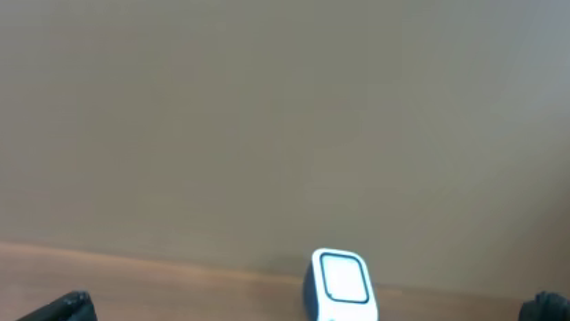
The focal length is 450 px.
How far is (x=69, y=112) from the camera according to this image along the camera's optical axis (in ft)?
1.91

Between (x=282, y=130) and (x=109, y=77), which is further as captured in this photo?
(x=282, y=130)

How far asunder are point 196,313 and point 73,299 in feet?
1.82

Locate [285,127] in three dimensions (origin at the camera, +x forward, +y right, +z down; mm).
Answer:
(641, 2, -47)

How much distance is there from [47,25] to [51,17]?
0.037ft

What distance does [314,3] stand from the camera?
0.57 metres

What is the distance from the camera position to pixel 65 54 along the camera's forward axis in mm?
551

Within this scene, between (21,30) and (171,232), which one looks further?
(171,232)

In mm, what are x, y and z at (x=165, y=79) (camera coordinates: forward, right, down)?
(585, -152, -104)

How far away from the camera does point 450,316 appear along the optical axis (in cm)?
76.2

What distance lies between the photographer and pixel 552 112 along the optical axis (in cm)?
71.0

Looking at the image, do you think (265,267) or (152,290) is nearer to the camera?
(152,290)

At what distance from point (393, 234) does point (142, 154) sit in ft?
1.39

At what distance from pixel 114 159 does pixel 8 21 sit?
0.658ft

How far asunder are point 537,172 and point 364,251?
1.109 feet

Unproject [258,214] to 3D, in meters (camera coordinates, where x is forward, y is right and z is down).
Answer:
(0.694, -0.040, 0.083)

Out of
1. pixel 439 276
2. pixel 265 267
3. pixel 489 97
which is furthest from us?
pixel 439 276

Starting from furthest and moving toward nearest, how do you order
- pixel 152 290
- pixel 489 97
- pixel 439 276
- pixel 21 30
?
pixel 439 276 → pixel 489 97 → pixel 152 290 → pixel 21 30

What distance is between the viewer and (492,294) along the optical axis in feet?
2.85

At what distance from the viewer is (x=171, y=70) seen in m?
0.58

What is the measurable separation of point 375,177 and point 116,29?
420mm

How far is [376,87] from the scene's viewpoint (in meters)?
0.64

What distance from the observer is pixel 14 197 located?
24.18 inches
